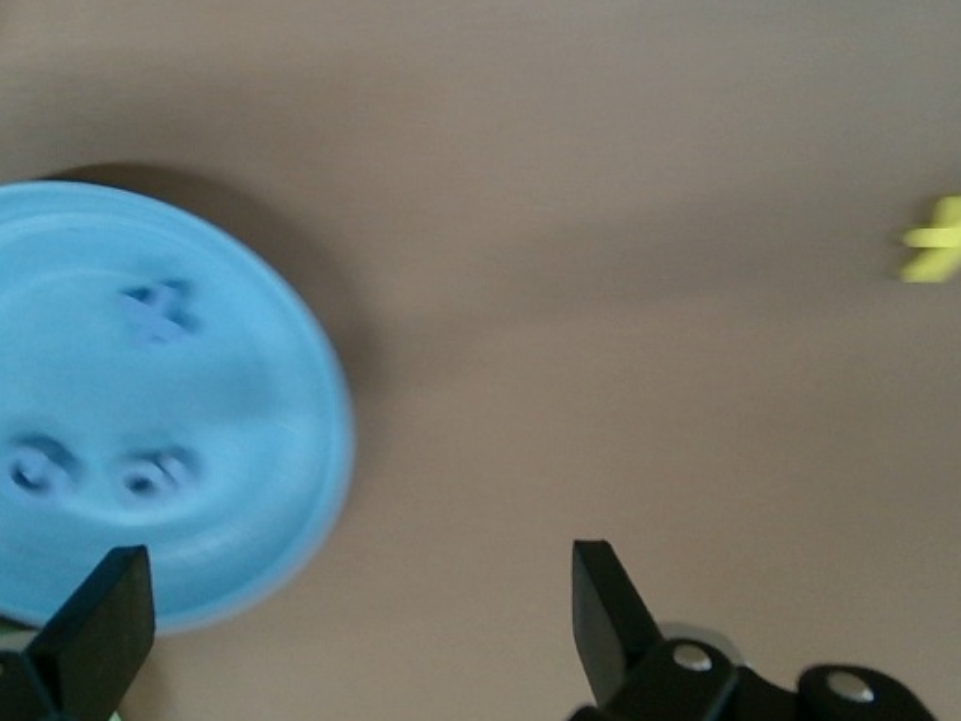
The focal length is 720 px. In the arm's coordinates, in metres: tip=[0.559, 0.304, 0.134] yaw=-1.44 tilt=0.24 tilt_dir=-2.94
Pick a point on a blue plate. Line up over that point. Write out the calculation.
Blue plate: pixel (64, 374)
Where the gripper would land: (373, 324)
Error right in the image ≈ -0.125 m
Error up in the image ≈ -0.017 m
Image right, in the arm's axes = (cos(yaw), sin(yaw)) = (cos(-1.44), sin(-1.44)) = (0.130, -0.991)
Image up, in the arm's axes = (-sin(yaw), cos(yaw)) = (0.991, 0.130)
Move = error right * image right + error up * image up = -0.125 * (0.130, -0.991) + (-0.017) * (0.991, 0.130) = (-0.033, 0.122) m
Target = tip + move = (0.559, 0.304) + (-0.033, 0.122) = (0.526, 0.426) m
Distance to move = sqrt((-0.033)^2 + 0.122^2) = 0.126 m
Already lined up (within 0.02 m)? 0.126 >= 0.02, so no
